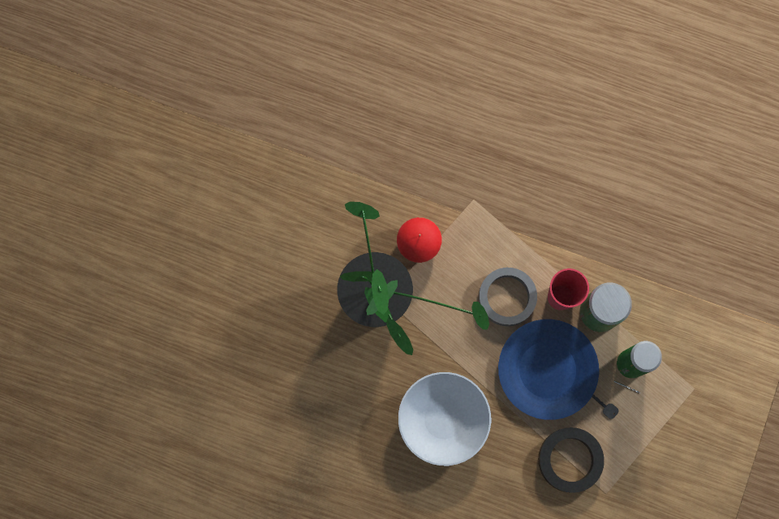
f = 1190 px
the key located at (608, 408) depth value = 2.13 m
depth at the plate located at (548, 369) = 2.14 m
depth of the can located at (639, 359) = 2.02 m
